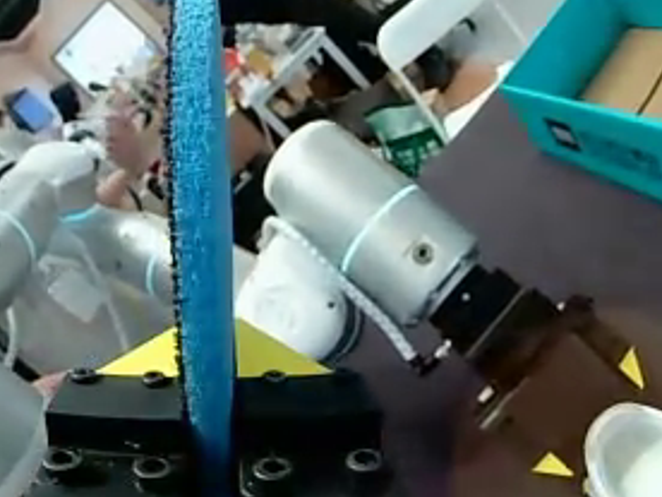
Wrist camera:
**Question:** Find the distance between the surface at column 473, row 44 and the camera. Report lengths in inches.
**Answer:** About 108 in from the camera.

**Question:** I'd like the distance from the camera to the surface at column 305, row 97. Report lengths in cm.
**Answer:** Somewhere near 296 cm.

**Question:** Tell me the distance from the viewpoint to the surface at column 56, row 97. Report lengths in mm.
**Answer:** Looks like 2795 mm.

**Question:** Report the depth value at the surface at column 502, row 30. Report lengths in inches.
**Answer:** It's about 103 in away.

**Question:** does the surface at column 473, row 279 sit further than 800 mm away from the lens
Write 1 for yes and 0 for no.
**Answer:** 0

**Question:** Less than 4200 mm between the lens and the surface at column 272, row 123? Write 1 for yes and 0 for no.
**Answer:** 1

